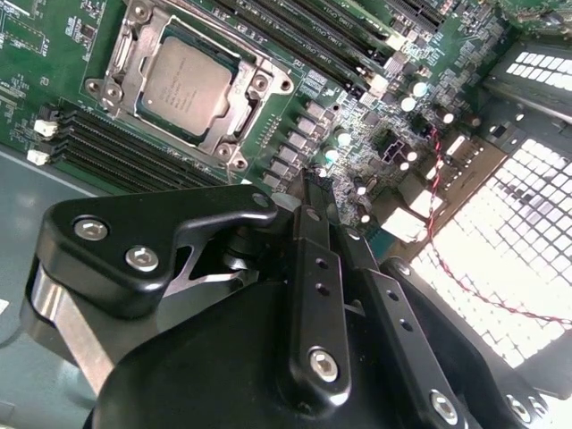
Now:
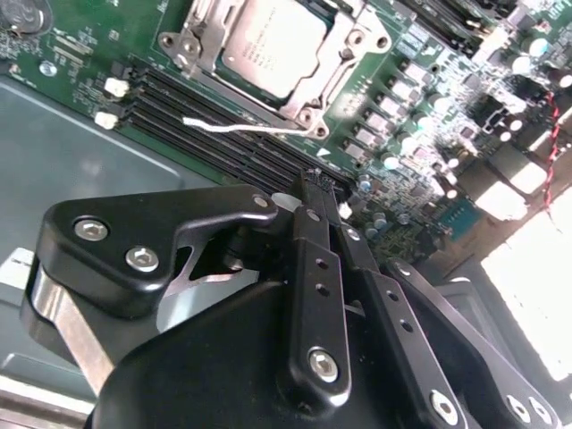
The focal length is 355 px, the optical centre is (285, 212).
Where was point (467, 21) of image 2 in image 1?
[357, 68]
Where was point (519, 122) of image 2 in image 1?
[414, 154]
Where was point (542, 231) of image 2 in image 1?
[438, 251]
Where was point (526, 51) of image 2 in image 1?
[412, 92]
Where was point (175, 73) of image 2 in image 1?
[103, 114]
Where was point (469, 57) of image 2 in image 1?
[358, 98]
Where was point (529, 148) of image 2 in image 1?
[426, 177]
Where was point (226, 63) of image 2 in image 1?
[146, 105]
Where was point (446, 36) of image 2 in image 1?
[340, 80]
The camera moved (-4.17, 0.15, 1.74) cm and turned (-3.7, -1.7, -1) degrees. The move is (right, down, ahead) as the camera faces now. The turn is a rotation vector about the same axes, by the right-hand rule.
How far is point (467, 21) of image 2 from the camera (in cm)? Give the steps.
Same point in image 1: (357, 68)
Lens distortion: small
Without the rotation = (357, 68) rotated by (3.7, 1.7, 1) degrees = (373, 41)
Parallax in x = 373 - 467 = -94 px
Pixels from centre = 373 - 285 = 88 px
Depth = (focal length * move right - pixels from centre * move ahead) / parallax = (355 * (-4.17) - 88 * 1.74) / (-94) = (-1480.35 - 153.12) / (-94) = -1633.47 / (-94) = 17.4 cm
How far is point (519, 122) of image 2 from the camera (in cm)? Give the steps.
Same point in image 1: (414, 154)
Lens distortion: small
Without the rotation = (414, 154) rotated by (3.7, 1.7, 1) degrees = (429, 132)
Parallax in x = 429 - 519 = -90 px
Pixels from centre = 429 - 285 = 144 px
Depth = (focal length * move right - pixels from centre * move ahead) / parallax = (355 * (-4.17) - 144 * 1.74) / (-90) = (-1480.35 - 250.56) / (-90) = -1730.91 / (-90) = 19.2 cm
